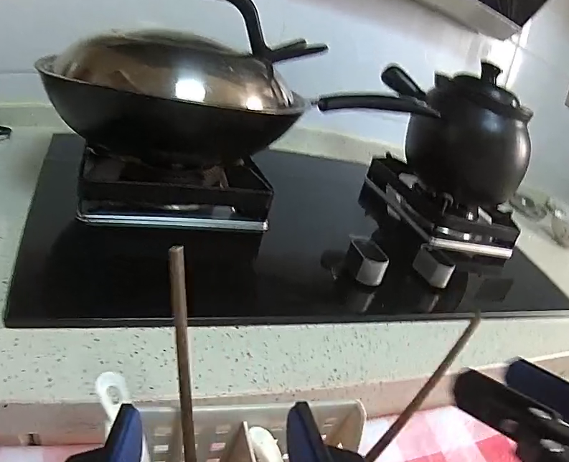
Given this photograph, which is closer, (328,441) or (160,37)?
(328,441)

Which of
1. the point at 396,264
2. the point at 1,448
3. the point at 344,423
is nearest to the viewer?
the point at 344,423

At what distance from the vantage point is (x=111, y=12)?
2.141ft

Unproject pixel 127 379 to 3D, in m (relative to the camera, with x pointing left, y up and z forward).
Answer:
(0.108, -0.101, 0.278)

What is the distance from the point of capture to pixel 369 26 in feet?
2.703

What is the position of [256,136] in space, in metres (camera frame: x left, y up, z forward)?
(0.026, 0.095, 0.437)

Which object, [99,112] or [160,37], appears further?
[160,37]

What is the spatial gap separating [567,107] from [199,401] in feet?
4.477

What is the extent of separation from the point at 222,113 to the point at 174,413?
261 millimetres

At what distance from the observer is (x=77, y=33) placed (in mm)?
648

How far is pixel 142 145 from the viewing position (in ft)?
1.343

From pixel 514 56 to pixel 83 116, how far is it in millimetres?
1055

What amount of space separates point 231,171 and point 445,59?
2.265 feet

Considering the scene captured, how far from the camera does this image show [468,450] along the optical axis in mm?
428

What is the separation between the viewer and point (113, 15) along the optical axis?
2.153ft

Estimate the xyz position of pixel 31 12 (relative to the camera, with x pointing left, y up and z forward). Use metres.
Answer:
(0.399, 0.393, 0.594)

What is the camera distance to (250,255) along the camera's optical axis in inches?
18.12

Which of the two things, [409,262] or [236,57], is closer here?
[236,57]

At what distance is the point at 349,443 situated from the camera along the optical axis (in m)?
0.247

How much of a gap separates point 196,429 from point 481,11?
909 millimetres

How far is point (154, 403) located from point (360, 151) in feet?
2.497

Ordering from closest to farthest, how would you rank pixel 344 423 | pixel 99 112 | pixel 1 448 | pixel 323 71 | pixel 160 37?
pixel 344 423, pixel 1 448, pixel 99 112, pixel 160 37, pixel 323 71

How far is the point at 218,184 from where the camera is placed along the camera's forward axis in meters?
0.481
